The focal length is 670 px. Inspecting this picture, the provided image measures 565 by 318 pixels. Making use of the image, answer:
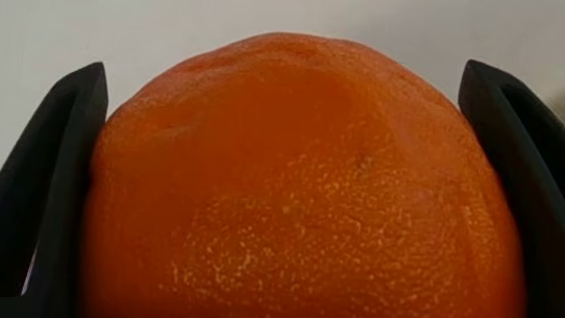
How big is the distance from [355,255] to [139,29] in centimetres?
19.5

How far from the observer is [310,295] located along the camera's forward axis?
78mm

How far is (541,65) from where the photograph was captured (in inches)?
10.25

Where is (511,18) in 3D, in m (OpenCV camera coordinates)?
(0.086, -0.054, 0.258)

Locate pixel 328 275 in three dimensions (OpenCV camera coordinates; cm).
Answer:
(0.5, 1.3, 7.9)

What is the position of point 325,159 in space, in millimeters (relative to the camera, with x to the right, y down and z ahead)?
(5, 0, 84)

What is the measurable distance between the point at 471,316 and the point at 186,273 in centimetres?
3.5

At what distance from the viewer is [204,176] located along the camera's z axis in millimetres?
85

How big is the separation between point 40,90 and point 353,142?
0.657ft

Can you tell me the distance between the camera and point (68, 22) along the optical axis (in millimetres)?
252

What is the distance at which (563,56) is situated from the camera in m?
0.260

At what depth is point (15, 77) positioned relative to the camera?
0.254 metres

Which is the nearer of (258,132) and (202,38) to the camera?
(258,132)

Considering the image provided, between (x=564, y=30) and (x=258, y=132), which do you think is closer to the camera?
(x=258, y=132)

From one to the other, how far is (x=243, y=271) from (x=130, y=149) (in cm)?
2.6

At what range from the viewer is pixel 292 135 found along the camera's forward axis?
86mm

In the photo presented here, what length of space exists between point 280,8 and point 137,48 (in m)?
0.057

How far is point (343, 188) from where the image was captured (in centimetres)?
8.2

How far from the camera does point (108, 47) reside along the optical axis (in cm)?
25.4

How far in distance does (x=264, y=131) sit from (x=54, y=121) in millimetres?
42
